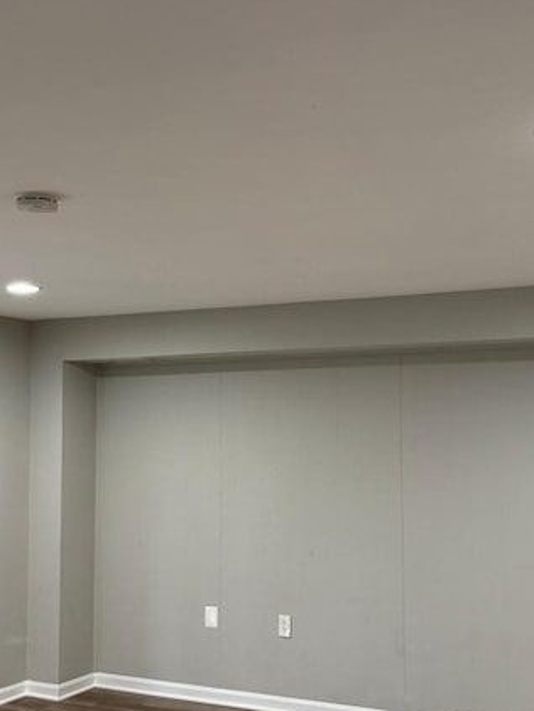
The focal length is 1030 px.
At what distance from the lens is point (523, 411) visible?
5083 millimetres

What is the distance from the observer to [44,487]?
601 cm

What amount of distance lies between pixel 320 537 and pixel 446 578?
73cm

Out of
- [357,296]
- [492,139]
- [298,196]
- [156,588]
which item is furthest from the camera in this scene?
[156,588]

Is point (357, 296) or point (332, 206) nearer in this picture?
point (332, 206)

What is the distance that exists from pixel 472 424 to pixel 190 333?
1583 millimetres

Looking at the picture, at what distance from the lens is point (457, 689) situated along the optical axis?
5.12 meters

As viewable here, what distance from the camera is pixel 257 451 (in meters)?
5.74

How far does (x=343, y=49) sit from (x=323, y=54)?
43 mm

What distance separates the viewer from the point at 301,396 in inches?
222

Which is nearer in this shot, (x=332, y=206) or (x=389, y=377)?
(x=332, y=206)

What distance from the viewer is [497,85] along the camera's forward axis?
206 centimetres

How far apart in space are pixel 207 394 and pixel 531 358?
1878mm

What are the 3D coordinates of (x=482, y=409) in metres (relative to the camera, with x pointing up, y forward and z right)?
(-0.28, 5.18, 1.09)

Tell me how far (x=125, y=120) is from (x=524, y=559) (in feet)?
11.5

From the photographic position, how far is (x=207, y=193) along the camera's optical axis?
293 cm

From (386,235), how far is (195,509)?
9.23ft

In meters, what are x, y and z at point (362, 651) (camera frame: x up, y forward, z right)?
(-1.56, 5.38, 0.50)

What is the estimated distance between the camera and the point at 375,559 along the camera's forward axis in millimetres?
5373

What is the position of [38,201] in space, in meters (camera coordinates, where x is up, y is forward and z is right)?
(0.44, 2.99, -0.66)

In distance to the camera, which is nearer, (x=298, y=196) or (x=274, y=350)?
(x=298, y=196)

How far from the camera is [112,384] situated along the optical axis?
6.24m

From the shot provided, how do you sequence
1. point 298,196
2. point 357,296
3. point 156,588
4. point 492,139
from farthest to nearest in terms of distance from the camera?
point 156,588, point 357,296, point 298,196, point 492,139
